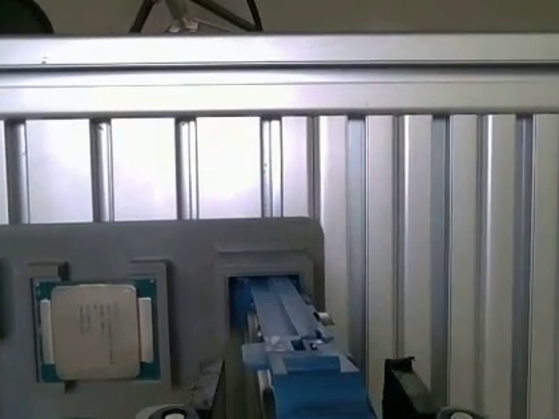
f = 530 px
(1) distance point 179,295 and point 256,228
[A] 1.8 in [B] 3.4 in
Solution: A
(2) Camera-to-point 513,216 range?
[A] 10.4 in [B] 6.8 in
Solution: A
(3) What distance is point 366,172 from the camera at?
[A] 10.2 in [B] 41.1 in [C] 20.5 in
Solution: A
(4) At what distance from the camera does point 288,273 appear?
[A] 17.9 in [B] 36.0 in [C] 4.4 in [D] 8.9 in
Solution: D
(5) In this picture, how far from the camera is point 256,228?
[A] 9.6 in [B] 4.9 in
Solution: A
